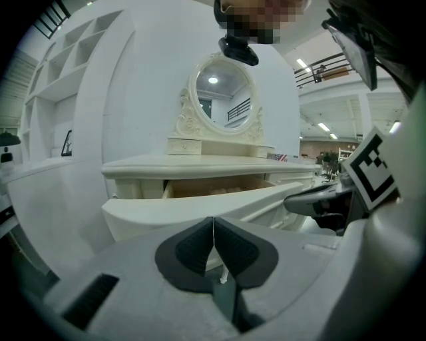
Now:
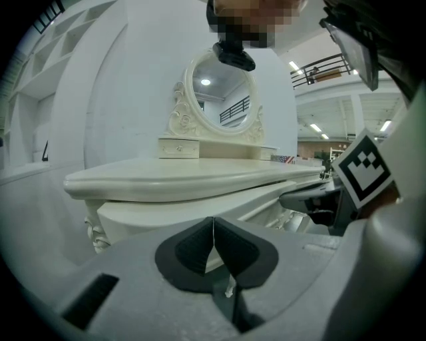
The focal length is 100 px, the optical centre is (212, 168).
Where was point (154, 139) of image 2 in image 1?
[163, 138]
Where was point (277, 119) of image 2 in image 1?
[278, 119]
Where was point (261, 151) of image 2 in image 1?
[259, 150]
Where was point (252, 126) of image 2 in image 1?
[252, 126]
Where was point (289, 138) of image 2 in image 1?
[291, 138]
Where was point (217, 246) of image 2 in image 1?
on the gripper
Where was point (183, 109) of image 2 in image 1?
[188, 112]
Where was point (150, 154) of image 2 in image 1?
[160, 151]
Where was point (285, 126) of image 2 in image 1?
[287, 125]
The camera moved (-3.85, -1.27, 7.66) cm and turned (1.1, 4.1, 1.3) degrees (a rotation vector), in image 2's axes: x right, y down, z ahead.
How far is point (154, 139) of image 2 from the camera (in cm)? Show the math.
In image 1: (163, 138)
Lens distortion: too large to triangulate
Depth ≈ 46.0 cm
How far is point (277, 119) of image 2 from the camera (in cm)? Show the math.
In image 1: (278, 119)
Lens distortion: too large to triangulate
Depth ≈ 77.3 cm
